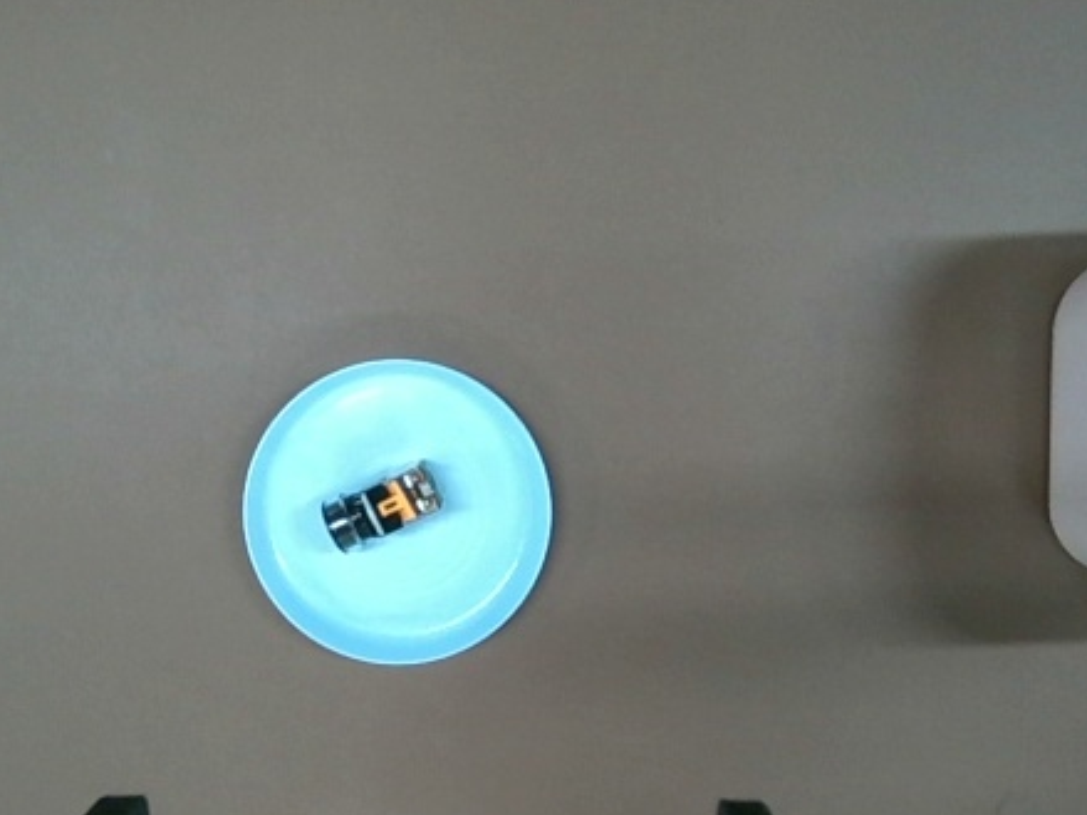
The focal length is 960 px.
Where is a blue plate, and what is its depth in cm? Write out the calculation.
Pixel: (422, 593)
Opposite edges: (243, 511), (550, 511)
Size in the image = 550 − 243 = 307 px
Actual size ≈ 18.6 cm
Distance = focal length × actual size ÷ size in the image = 960 × 18.6 ÷ 307 = 58.2 cm
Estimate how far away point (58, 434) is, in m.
0.587
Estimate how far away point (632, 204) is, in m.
0.581
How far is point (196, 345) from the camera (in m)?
0.584
